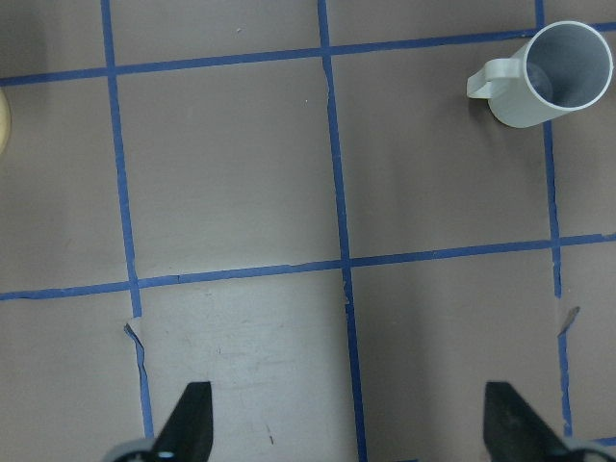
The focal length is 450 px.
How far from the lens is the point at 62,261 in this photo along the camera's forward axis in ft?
1.648

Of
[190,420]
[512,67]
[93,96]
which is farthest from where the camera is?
[93,96]

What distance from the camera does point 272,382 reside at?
0.510 meters

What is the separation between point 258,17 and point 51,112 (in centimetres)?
25.3

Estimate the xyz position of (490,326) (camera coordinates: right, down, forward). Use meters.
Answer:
(0.206, 0.108, 0.511)

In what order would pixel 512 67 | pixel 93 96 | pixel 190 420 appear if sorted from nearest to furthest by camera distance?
pixel 190 420, pixel 512 67, pixel 93 96

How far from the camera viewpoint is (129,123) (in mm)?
498

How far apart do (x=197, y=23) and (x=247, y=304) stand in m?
0.319

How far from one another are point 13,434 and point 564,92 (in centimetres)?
72.0

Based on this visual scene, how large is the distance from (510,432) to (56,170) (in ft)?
1.708

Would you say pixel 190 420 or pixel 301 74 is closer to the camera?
pixel 190 420

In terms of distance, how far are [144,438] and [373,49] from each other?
51.1 cm

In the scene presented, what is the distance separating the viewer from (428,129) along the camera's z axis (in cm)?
50.2

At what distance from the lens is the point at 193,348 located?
0.508m

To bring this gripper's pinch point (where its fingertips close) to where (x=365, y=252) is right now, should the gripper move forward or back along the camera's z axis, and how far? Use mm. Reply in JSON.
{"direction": "forward", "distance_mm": 346}

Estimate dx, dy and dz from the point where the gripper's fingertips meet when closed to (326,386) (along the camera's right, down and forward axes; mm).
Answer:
(6, 118, 351)

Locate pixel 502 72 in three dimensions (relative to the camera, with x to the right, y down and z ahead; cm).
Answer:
(17.9, -15.0, 41.6)

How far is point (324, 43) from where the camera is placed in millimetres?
497

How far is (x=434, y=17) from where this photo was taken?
497 mm

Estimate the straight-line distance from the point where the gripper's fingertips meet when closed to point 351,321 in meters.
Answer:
0.353

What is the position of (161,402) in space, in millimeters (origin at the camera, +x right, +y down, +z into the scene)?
(-171, 194, 510)

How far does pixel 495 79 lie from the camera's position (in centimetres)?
42.2

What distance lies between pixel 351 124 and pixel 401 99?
0.205 ft

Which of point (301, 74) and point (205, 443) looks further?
point (301, 74)

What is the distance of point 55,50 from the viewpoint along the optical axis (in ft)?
1.620

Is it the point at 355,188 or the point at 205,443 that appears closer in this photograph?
the point at 205,443

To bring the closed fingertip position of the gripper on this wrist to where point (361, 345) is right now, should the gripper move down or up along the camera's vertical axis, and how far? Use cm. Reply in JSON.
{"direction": "down", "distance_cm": 7.1}
